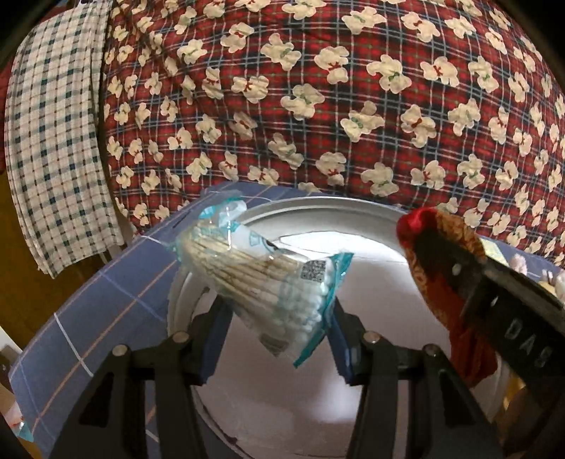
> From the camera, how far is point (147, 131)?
47.8 cm.
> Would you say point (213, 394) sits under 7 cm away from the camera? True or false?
False.
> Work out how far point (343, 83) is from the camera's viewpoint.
27.8 cm.
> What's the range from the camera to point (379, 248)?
25.0 cm.
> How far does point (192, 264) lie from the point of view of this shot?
12.6 cm.
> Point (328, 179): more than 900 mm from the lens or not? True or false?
False.
